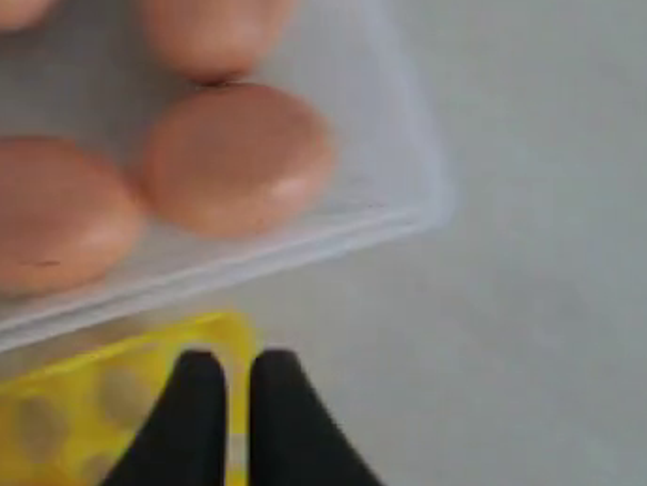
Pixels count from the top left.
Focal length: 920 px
What depth does the camera see the surface at (115, 179) at?
A: 24 cm B: 12 cm C: 6 cm

A

Which is the more faraway one, the surface at (476, 464) or the surface at (239, 106)?
A: the surface at (239, 106) B: the surface at (476, 464)

B

What distance separates the surface at (493, 368) from the camera?
A: 31 cm B: 52 cm

A

Let me know the depth of the surface at (36, 149).
A: 94 cm B: 59 cm C: 23 cm D: 37 cm

C

Straight-line distance, the surface at (19, 80) to the surface at (476, 464)?
A: 19 cm B: 37 cm C: 152 cm D: 75 cm

A

Depth to the surface at (19, 80), please.
A: 14 cm B: 8 cm C: 27 cm

C

What's the camera's distance to the surface at (94, 356)?
A: 25 cm B: 36 cm C: 18 cm D: 13 cm

A

